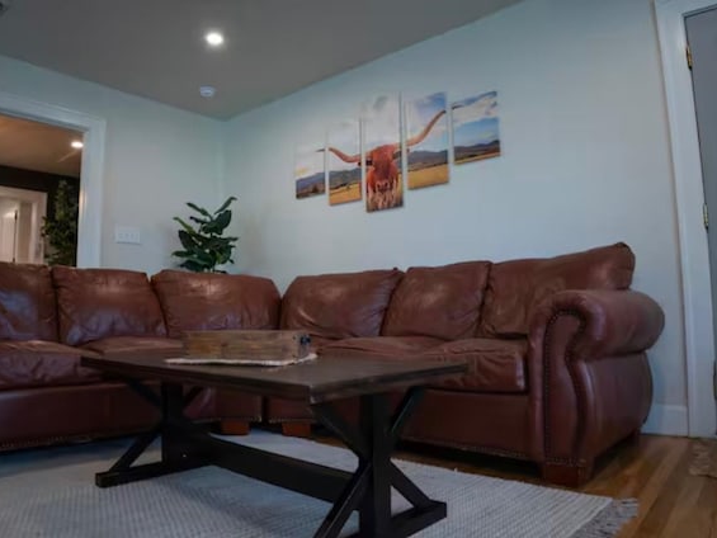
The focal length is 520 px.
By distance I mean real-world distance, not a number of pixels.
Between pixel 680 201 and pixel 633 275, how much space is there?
40 centimetres

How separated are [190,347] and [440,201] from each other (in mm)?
2058

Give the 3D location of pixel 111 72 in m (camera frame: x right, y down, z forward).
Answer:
(-1.81, -1.43, 3.78)

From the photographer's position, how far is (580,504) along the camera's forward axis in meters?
1.60

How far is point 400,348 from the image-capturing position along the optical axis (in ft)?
7.75

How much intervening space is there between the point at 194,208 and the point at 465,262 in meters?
2.23

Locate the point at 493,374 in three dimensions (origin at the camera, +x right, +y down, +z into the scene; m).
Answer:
(0.50, 0.39, 1.96)

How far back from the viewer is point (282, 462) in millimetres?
1468

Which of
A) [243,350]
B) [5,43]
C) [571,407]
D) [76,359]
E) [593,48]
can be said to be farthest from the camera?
[5,43]

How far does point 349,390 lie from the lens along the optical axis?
112 cm

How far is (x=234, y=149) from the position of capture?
466cm

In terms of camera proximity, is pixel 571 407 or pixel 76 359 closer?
pixel 571 407

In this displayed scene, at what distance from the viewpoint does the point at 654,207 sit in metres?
2.56

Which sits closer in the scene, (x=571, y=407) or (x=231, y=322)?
(x=571, y=407)

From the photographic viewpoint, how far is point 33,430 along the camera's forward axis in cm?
211

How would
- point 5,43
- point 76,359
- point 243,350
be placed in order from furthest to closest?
point 5,43 > point 76,359 > point 243,350

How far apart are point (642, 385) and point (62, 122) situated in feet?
13.1

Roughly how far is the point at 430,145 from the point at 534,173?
71cm

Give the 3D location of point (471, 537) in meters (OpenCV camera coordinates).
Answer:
(0.29, 0.69, 1.36)

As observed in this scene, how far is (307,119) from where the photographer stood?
13.4 feet

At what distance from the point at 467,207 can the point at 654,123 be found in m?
1.03

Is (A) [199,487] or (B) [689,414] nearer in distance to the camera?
(A) [199,487]

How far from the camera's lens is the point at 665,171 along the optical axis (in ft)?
8.35
